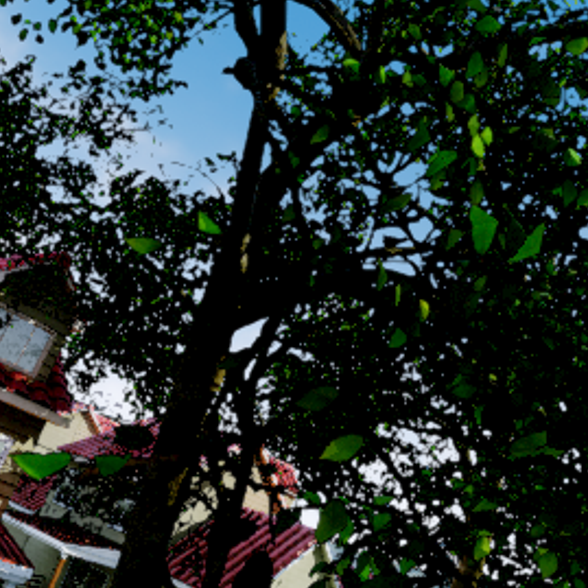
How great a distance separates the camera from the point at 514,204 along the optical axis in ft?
42.6

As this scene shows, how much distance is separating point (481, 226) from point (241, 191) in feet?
20.1

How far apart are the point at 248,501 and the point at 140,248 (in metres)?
29.7

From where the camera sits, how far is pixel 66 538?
26309 millimetres

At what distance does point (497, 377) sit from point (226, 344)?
359cm

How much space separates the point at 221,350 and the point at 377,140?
1027 cm

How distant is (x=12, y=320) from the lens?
13.8m

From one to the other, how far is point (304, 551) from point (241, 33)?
20.3 meters

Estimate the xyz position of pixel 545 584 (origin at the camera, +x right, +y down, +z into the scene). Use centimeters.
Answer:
(146, 169, 422)

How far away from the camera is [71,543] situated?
2550 cm

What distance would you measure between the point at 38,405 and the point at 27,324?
5.85 feet

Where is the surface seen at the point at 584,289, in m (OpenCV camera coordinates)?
(3.03, -0.07, 7.43)

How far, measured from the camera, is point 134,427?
272 cm

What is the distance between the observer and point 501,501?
6222mm

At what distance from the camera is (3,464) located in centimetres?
1478

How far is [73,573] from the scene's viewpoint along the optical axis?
30.8m

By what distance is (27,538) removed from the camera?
114ft

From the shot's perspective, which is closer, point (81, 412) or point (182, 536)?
point (182, 536)

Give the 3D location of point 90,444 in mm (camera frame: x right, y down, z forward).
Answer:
(-9760, 7116, 33516)
